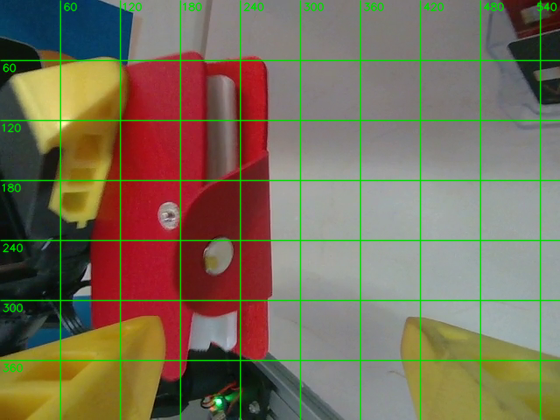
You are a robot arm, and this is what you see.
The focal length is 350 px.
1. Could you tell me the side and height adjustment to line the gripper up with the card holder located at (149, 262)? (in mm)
left by 48, up by 0
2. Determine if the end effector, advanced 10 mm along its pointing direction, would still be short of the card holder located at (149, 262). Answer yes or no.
yes
